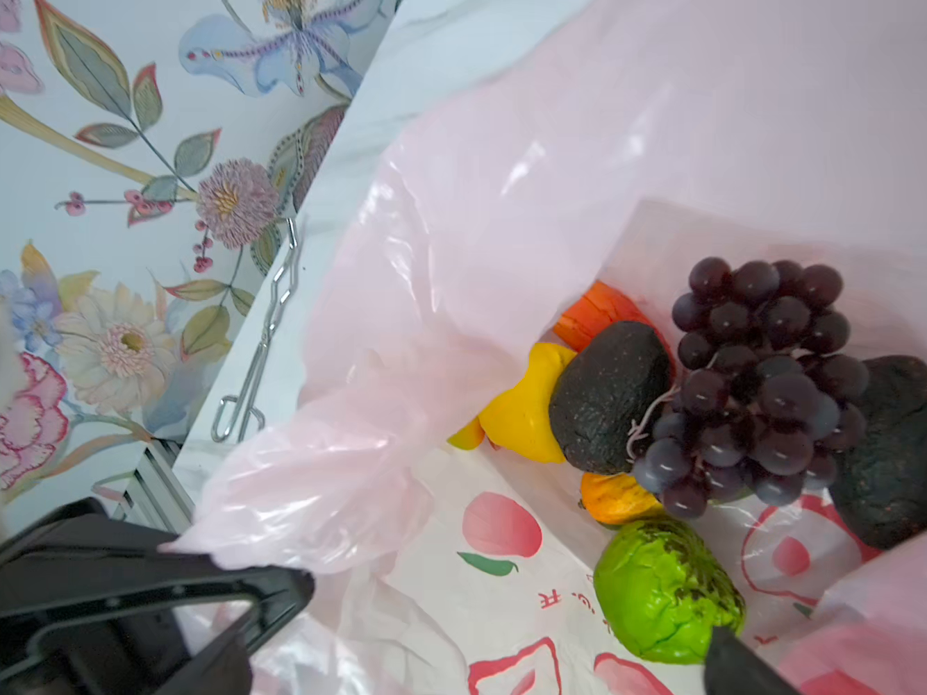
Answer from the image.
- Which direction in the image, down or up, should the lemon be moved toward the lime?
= down
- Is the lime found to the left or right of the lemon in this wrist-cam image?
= right
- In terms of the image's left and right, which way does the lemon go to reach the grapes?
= right
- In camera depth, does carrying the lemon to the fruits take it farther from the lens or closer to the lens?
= closer
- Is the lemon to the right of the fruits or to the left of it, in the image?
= left
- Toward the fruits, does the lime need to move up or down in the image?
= up
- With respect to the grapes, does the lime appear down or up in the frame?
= down
